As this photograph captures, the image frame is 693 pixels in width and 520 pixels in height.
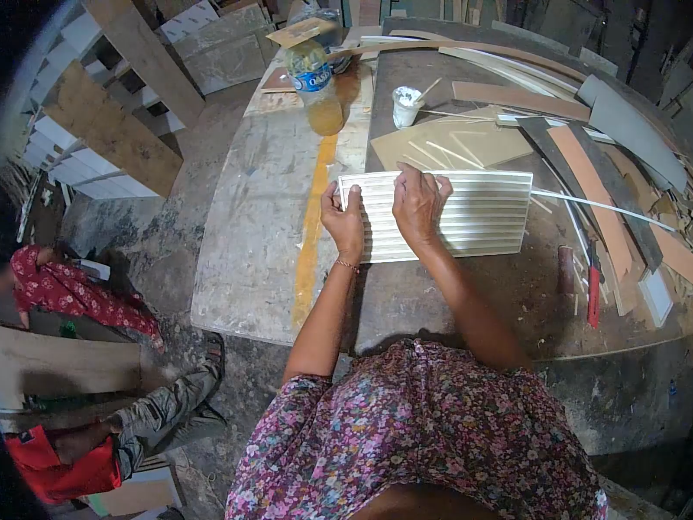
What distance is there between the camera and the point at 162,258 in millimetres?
1777

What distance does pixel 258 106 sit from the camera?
0.749 meters

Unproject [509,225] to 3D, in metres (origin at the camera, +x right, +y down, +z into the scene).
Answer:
(0.299, -0.066, 0.423)

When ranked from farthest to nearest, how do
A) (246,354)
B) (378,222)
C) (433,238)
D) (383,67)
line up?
(246,354)
(383,67)
(378,222)
(433,238)

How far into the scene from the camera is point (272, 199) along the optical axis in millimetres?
642

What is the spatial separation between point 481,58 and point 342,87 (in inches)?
18.61

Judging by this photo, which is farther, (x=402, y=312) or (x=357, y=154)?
(x=357, y=154)

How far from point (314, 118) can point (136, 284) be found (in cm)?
222.6

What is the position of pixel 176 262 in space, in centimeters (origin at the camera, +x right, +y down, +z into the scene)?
(-129.4, 1.0, 172.2)

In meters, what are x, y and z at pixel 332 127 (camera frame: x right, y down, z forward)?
(-0.045, -0.353, 0.651)

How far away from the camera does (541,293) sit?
0.432 meters

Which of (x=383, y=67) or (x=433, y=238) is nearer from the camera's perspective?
(x=433, y=238)

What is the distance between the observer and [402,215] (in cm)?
37.1

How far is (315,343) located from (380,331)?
0.156 meters

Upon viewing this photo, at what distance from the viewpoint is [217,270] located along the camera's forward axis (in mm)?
626

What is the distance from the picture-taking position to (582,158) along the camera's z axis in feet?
1.401

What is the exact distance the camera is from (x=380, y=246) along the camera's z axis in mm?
477

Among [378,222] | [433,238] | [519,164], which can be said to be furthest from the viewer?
[519,164]

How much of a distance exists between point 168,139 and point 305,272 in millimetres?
2284

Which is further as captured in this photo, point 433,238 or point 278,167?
point 278,167

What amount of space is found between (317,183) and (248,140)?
1.001ft

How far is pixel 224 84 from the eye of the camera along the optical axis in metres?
2.137

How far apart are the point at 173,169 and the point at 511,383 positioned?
8.162 ft
